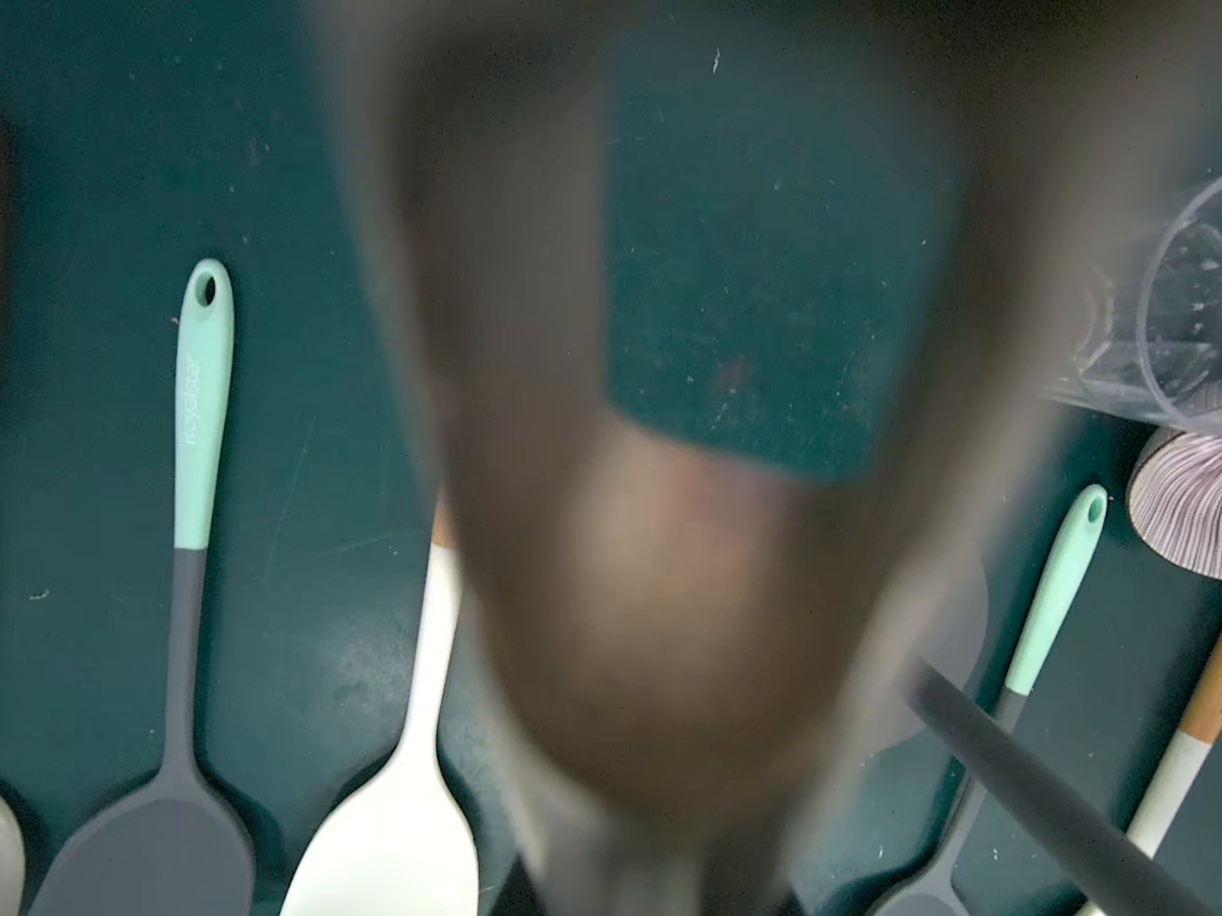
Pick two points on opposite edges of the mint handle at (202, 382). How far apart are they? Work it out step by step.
True size ≈ 11.4 cm
Opposite edges: (192, 548), (210, 259)
Size in the image = √((210 - 192)² + (548 - 259)²) = 290 px
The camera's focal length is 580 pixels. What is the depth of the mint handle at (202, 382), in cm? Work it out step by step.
Distance = focal length · true size / size in the image = 580 · 11.4 / 290 = 22.8 cm
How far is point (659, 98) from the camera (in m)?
0.242
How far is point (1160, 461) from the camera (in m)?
0.276
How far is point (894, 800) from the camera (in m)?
0.324
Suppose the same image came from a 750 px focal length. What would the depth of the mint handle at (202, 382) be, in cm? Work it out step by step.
Distance = focal length · true size / size in the image = 750 · 11.4 / 290 = 29.5 cm
